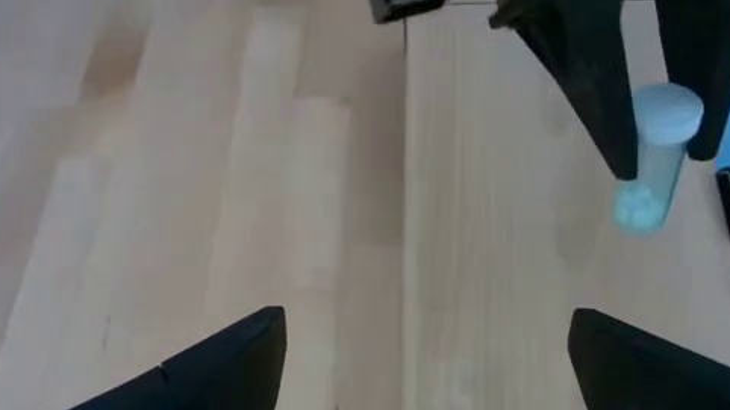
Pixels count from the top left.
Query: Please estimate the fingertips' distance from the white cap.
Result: 13 cm
